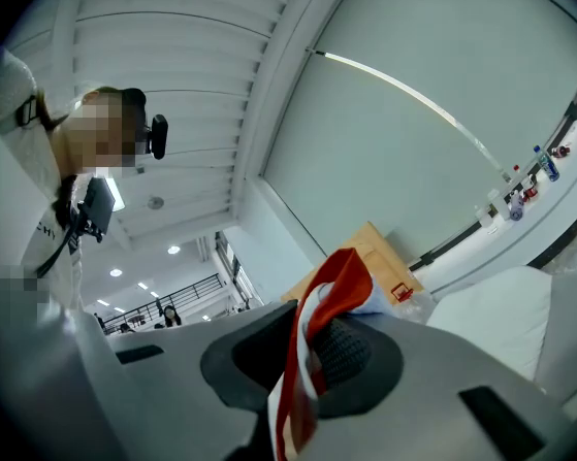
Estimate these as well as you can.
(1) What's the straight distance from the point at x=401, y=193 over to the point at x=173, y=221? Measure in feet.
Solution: 10.7
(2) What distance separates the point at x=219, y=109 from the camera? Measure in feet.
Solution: 5.0
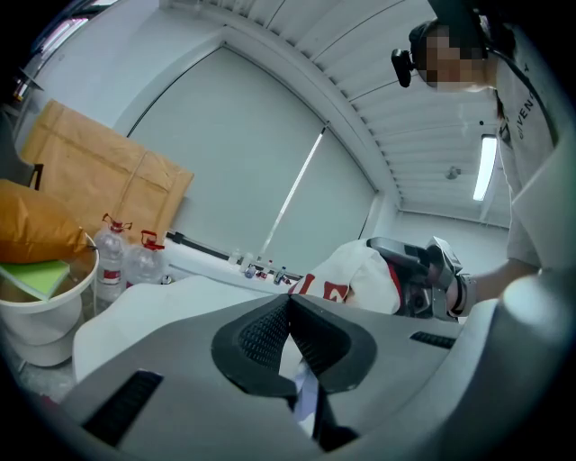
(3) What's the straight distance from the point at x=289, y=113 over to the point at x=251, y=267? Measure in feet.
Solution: 6.2
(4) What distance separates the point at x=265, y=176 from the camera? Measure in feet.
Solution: 4.6
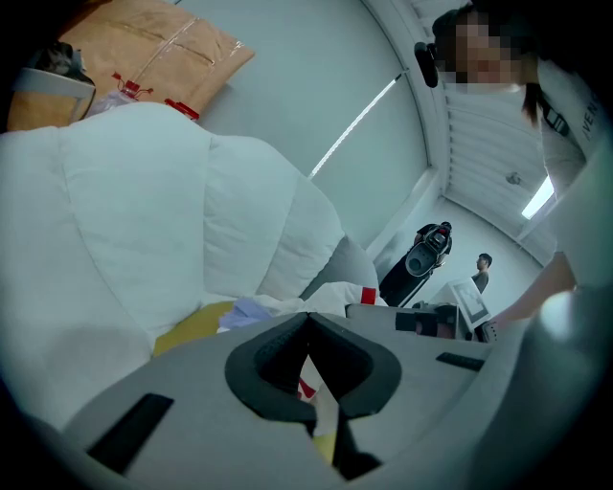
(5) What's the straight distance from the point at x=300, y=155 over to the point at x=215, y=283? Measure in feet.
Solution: 3.9
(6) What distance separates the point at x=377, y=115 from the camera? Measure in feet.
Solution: 3.8
